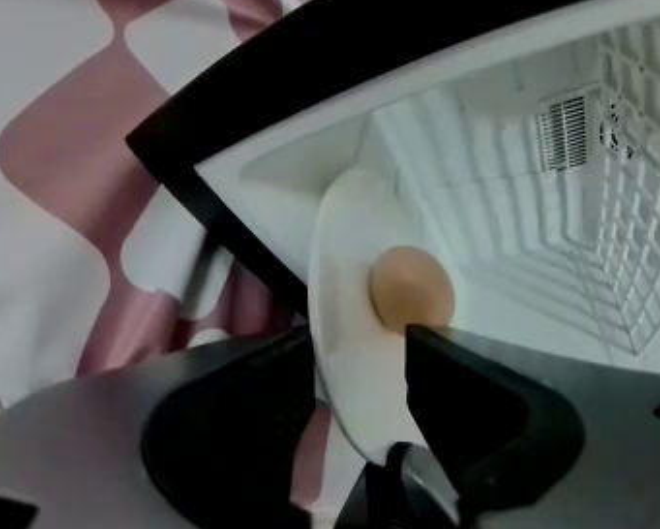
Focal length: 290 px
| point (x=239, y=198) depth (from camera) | 9.9 cm |
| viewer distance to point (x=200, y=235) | 12.8 cm |
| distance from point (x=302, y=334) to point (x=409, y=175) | 24.0 cm |
